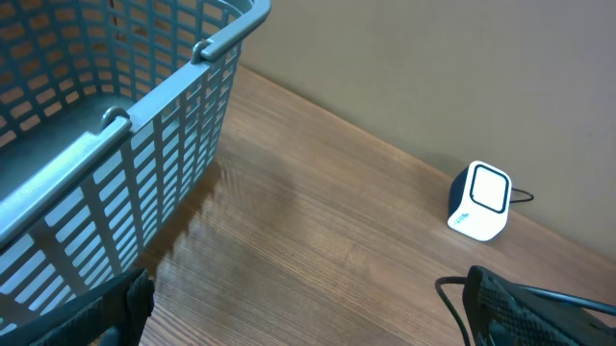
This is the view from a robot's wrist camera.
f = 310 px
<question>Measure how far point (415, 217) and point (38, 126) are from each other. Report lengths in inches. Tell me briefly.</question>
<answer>The distance is about 24.2 in.</answer>
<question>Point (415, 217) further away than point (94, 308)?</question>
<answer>Yes</answer>
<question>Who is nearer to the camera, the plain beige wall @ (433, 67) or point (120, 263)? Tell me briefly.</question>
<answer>Point (120, 263), I think.</answer>
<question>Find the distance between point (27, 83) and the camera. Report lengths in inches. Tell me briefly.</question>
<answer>About 15.8 in from the camera.</answer>
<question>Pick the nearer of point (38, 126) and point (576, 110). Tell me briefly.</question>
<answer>Point (38, 126) is in front.</answer>
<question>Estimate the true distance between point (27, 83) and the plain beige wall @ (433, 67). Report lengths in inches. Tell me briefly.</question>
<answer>roughly 24.7 in</answer>
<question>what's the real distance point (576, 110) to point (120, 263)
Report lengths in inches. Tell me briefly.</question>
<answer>About 27.8 in, straight-line.</answer>
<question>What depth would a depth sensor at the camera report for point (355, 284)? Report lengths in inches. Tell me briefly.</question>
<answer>It's roughly 18.2 in from the lens.</answer>
